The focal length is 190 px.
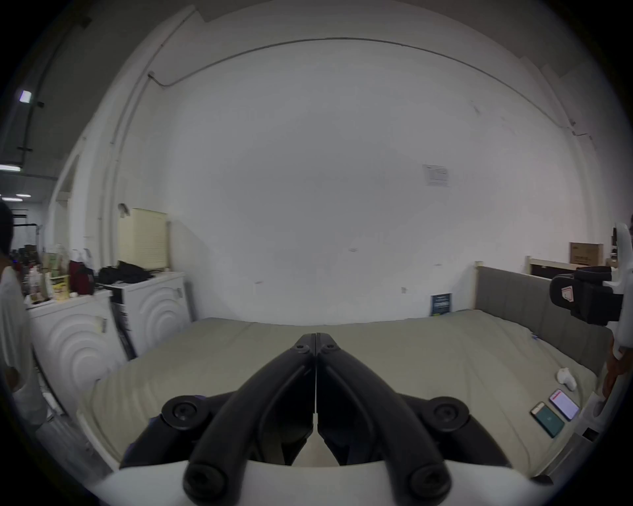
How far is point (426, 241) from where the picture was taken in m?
1.141

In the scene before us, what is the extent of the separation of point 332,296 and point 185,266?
46.96 inches

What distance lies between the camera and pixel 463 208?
43.29 inches

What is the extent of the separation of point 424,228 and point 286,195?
957 millimetres

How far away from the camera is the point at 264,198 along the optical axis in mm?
1206

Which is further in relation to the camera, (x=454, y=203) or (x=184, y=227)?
(x=184, y=227)

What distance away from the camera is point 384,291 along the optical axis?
3.857ft

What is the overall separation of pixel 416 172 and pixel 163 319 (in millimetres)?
1970

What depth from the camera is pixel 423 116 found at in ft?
3.543

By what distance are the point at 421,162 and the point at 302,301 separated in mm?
1303

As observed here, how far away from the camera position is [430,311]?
1.152 meters

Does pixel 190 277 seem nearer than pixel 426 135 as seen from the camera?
No

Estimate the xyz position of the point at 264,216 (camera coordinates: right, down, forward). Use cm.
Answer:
(-34.8, -24.8, 121.4)

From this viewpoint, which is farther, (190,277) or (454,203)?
(190,277)

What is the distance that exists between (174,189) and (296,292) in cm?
137.8

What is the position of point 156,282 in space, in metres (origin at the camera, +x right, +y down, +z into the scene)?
(-1.004, 0.183, 0.889)

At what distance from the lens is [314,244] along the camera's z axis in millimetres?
1197

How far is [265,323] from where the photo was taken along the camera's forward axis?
124.0cm

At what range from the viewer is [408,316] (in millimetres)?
1166

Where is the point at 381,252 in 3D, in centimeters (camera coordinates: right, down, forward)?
(41.9, -0.8, 116.8)

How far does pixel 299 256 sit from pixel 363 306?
0.540 meters
